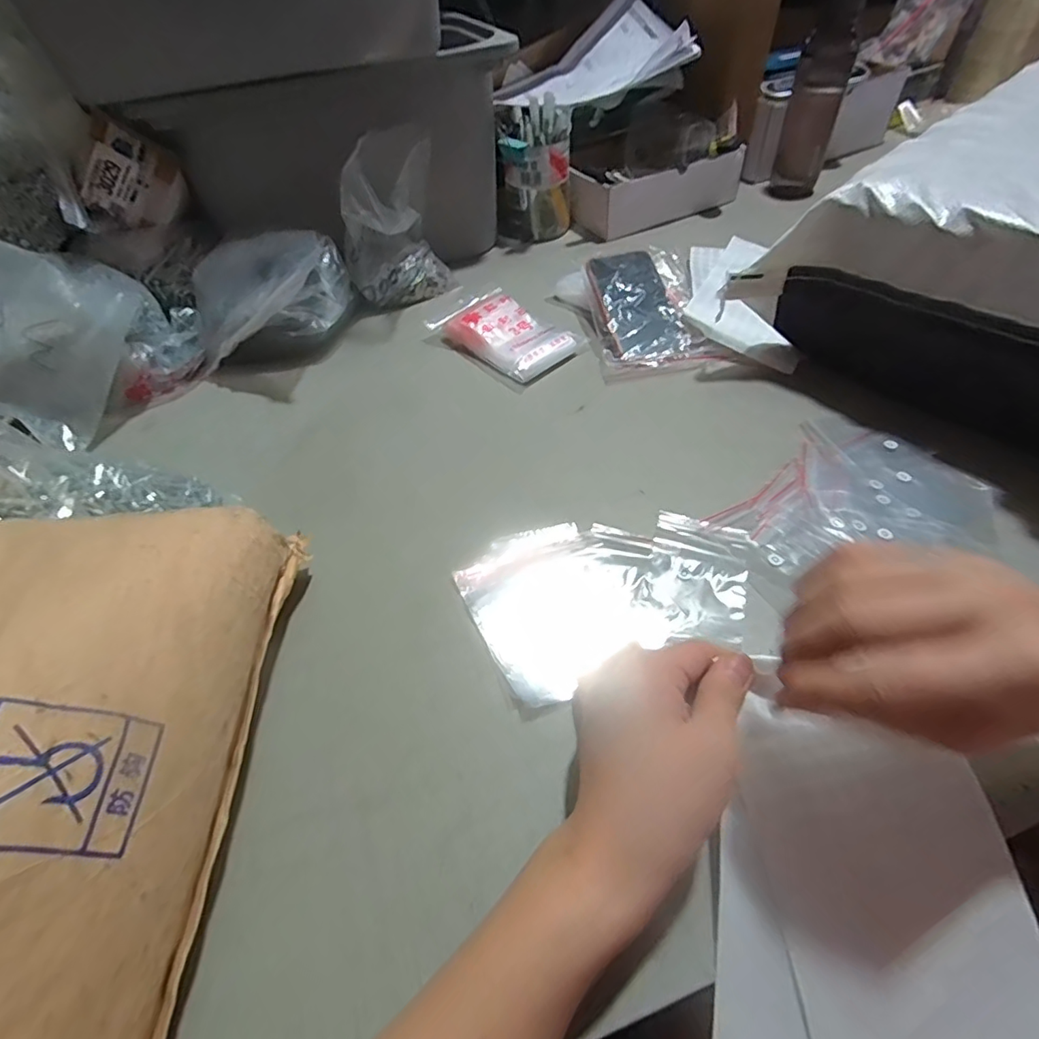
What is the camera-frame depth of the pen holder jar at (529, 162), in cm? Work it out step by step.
Edge pixels: (533, 98), (533, 244)
Real size across the view ≈ 19.9 cm
Size in the image = 244 - 98 = 146 px
Focal length ≈ 530 px
Depth = focal length * real size / size in the image = 530 * 19.9 / 146 = 72.2 cm
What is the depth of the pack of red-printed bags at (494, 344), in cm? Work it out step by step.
Edge pixels: (426, 325), (579, 349)
Real size across the view ≈ 17.0 cm
Size in the image = sqrt((579 - 426)^2 + (349 - 325)^2) = 155 px
Depth = focal length * real size / size in the image = 530 * 17.0 / 155 = 58.1 cm
